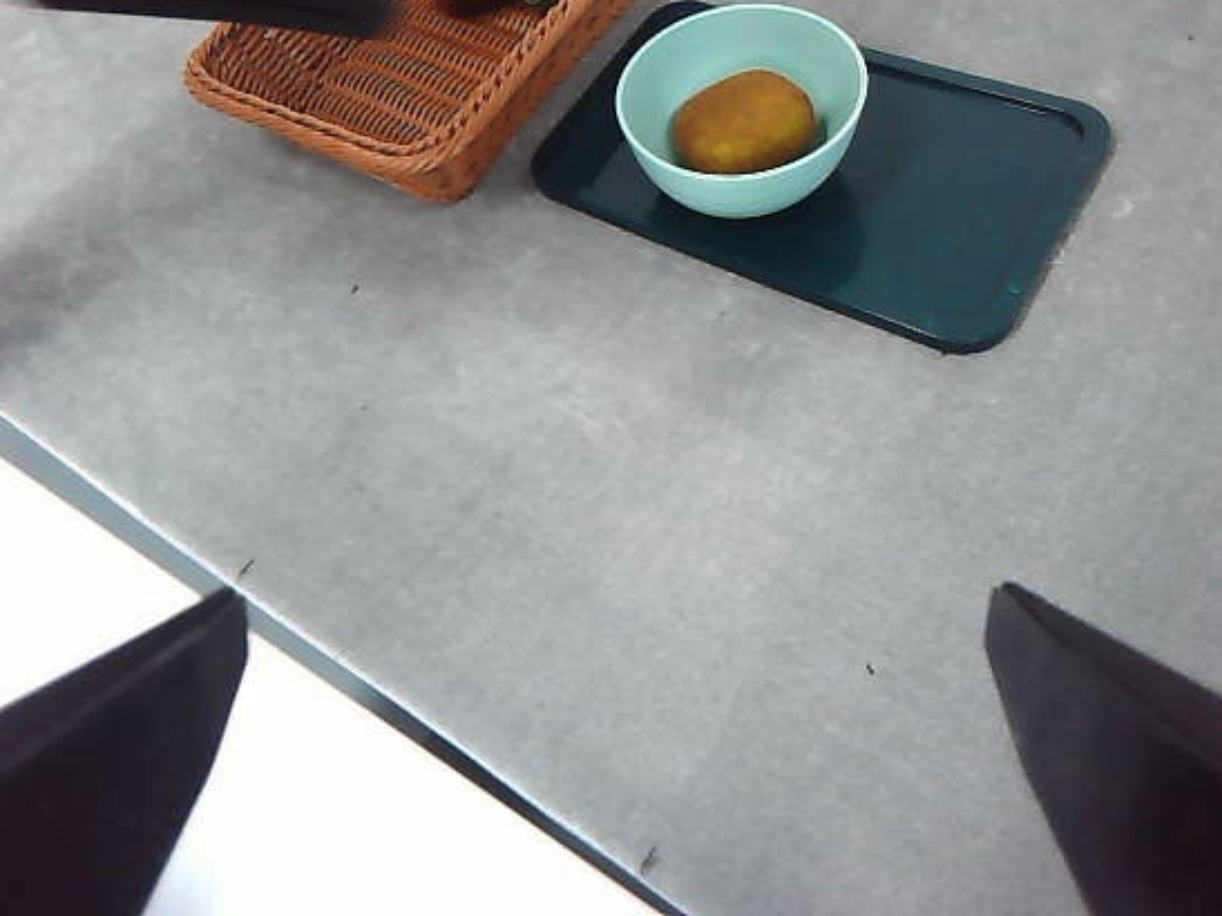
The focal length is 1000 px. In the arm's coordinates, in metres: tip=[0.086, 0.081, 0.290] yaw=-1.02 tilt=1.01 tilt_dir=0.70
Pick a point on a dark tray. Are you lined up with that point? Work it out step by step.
Dark tray: pixel (957, 199)
Where the gripper would land if lowered straight down: below the picture
Offset right in the picture ≈ 0.111 m
Offset up in the picture ≈ 0.315 m
Picture right, in the arm's axes = (cos(yaw), sin(yaw)) = (cos(-1.02), sin(-1.02)) = (0.523, -0.852)
Picture up, in the arm's axes = (-sin(yaw), cos(yaw)) = (0.852, 0.523)
Move = offset right * picture right + offset up * picture up = 0.111 * (0.523, -0.852) + 0.315 * (0.852, 0.523) = (0.326, 0.070) m
Goal = tip + move = (0.086, 0.081) + (0.326, 0.070) = (0.412, 0.151) m
Distance to move = sqrt(0.326^2 + 0.070^2) = 0.333 m
Lined up (within 0.02 m)? 0.333 >= 0.02, so no
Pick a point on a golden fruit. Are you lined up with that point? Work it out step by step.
Golden fruit: pixel (745, 119)
Where the gripper would land if lowered straight down: below the picture
Offset right in the picture ≈ 0.013 m
Offset up in the picture ≈ 0.337 m
Picture right, in the arm's axes = (cos(yaw), sin(yaw)) = (cos(-1.02), sin(-1.02)) = (0.523, -0.852)
Picture up, in the arm's axes = (-sin(yaw), cos(yaw)) = (0.852, 0.523)
Move = offset right * picture right + offset up * picture up = 0.013 * (0.523, -0.852) + 0.337 * (0.852, 0.523) = (0.294, 0.165) m
Goal = tip + move = (0.086, 0.081) + (0.294, 0.165) = (0.380, 0.246) m
Distance to move = sqrt(0.294^2 + 0.165^2) = 0.337 m
Lined up (within 0.02 m)? 0.337 >= 0.02, so no
